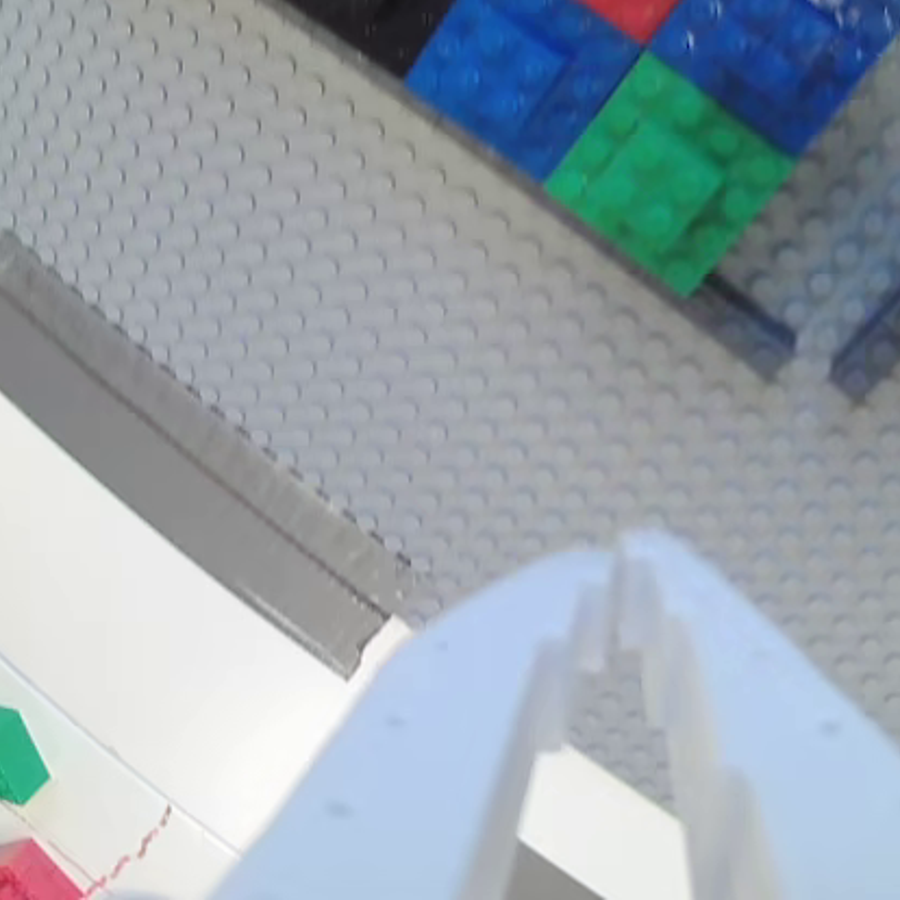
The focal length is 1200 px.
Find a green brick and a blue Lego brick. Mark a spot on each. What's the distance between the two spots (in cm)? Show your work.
Green brick: pixel (668, 172), depth ≈ 19.2 cm
Blue Lego brick: pixel (518, 64), depth ≈ 19.7 cm
Offset in the image plane ≈ 3.1 cm
Depth offset = 19.7 − 19.2 = 0.5 cm
Straight-line distance = √(offset in the image plane² + depth offset²) = √(3.1² + 0.5²) = 3.1 cm
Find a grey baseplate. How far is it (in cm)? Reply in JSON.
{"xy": [40, 57], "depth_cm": 26.3}
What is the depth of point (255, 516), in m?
0.29
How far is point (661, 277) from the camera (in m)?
0.21
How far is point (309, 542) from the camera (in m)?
0.28
